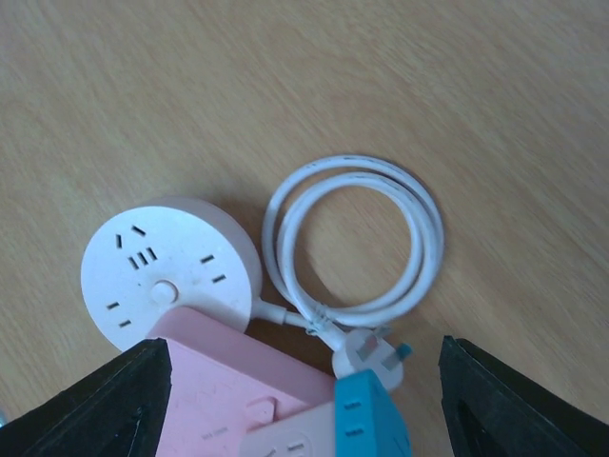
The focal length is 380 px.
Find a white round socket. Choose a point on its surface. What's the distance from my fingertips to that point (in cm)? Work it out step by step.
Where the fingertips would meet: pixel (304, 358), depth ≈ 9.5 cm
White round socket: pixel (169, 252), depth ≈ 20.3 cm
Ahead = object depth - fingertip depth = 20.3 - 9.5 = 10.8 cm
Right of the fingertips ≈ -7.2 cm
Down from the fingertips ≈ -1.9 cm
Total distance = √(ahead² + right² + down²) = √(10.8² + (-7.2)² + (-1.9)²) = 13.1 cm
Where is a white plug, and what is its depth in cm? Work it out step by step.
Position in the image: (364, 351)
Edges: (339, 347), (400, 362)
Size in the image = √((400 - 339)² + (362 - 347)²) = 63 px
True size ≈ 3.3 cm
Depth = focal length · true size / size in the image = 380 · 3.3 / 63 = 19.9 cm
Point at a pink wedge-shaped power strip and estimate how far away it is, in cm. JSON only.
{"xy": [235, 386], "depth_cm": 18.7}
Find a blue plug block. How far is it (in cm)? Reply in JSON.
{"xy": [368, 423], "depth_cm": 14.3}
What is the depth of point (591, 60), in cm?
20.2
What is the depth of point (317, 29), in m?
0.237
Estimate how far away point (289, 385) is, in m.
0.191
